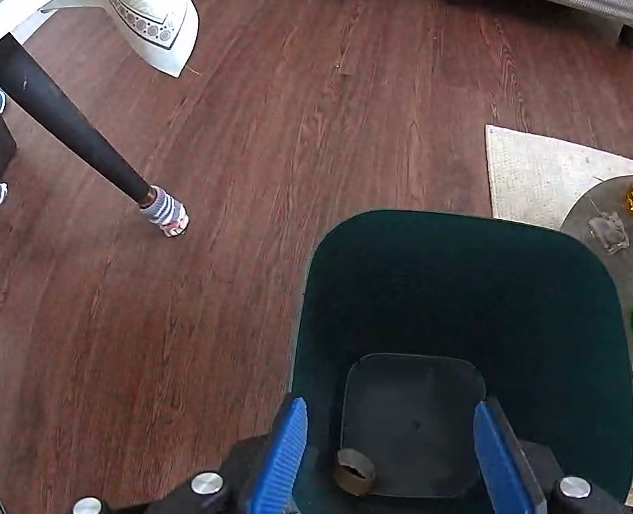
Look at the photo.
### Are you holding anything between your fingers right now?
No, the gripper is open and empty.

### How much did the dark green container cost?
Can't tell from a photo.

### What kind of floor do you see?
It's a reddish-brown floor with a wood-grain look.

### Of the green bin near (461, 385) and the tape roll near (355, 471), which one is farther from the camera?
the green bin

### For this image, determine the depth of the point at (569, 101).
742mm

### Depth of the point at (523, 475) from the viewer?
68mm

